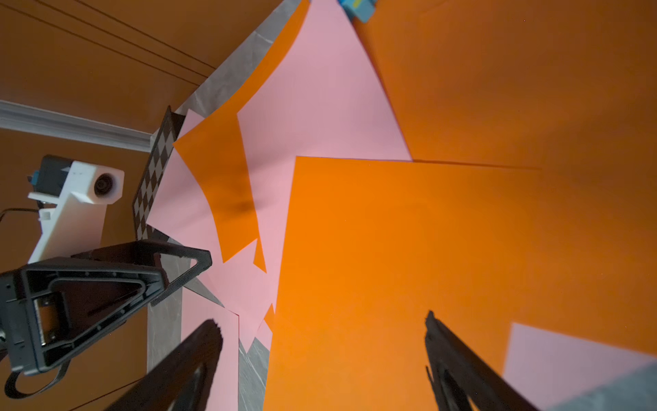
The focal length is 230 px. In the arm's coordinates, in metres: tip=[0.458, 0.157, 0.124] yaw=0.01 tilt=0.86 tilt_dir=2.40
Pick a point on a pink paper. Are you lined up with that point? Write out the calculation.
Pink paper: at (318, 110)
Spot straight below the gripper: (415, 280)
Gap right in the image ≈ -0.100 m
Gap up in the image ≈ 0.157 m
Image right, in the arm's axes = (cos(yaw), sin(yaw)) = (cos(0.01), sin(0.01)) = (1.000, 0.010)
Image up, in the arm's axes = (-sin(yaw), cos(yaw)) = (-0.010, 1.000)
Move = gap right × image right + gap up × image up = -0.100 × (1.000, 0.010) + 0.157 × (-0.010, 1.000) = (-0.102, 0.156) m
Goal = tip + move = (0.458, 0.157) + (-0.102, 0.156) = (0.356, 0.313) m
Length of the move = √((-0.102)² + 0.156²) = 0.186 m
Lined up (within 0.02 m)? 0.186 ≥ 0.02, so no
